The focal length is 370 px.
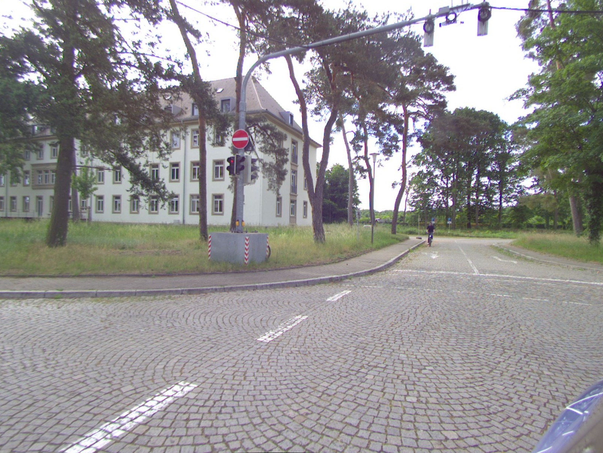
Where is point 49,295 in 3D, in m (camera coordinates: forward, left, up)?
(7.22, 5.07, -1.34)

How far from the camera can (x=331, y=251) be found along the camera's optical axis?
15693mm

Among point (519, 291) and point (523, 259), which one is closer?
point (519, 291)

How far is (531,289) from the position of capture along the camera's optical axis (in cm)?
935

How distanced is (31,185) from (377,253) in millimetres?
52405

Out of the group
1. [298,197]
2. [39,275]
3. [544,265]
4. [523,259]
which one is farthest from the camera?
[298,197]

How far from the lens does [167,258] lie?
10.8 m

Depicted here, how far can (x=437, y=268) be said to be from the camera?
1392cm

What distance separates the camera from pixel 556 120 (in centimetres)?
1755

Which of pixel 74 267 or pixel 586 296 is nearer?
pixel 586 296

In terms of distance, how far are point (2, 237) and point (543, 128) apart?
23.7m

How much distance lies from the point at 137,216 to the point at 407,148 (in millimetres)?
31067

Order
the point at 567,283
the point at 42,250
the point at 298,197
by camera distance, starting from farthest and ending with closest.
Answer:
the point at 298,197
the point at 42,250
the point at 567,283

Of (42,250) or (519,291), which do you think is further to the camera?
(42,250)

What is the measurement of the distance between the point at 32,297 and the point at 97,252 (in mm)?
5974

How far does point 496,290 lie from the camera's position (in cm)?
897

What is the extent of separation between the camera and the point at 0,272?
8586 mm

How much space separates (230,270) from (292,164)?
1368 inches

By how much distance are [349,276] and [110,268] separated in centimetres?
670

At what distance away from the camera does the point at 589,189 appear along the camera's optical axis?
22.0 metres

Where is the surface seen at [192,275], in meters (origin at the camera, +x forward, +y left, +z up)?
(9.71, 2.87, -1.24)

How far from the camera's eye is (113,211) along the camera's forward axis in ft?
146

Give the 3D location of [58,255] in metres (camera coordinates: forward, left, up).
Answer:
(11.14, 7.51, -0.86)
